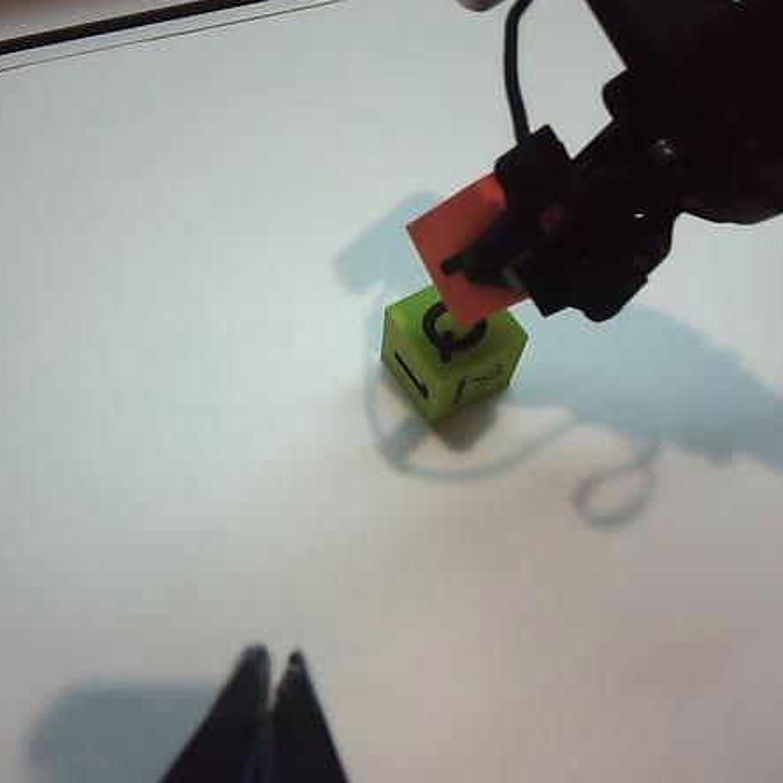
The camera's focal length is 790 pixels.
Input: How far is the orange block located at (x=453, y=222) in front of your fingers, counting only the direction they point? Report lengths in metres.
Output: ~0.251m
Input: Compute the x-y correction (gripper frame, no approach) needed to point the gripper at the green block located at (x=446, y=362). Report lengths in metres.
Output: right: 0.051m and down: 0.105m
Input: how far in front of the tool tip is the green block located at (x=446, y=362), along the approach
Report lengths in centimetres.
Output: ~27.0cm
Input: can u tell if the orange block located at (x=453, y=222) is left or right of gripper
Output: right
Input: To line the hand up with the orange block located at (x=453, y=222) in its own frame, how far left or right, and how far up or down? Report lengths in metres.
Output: right: 0.048m and down: 0.029m
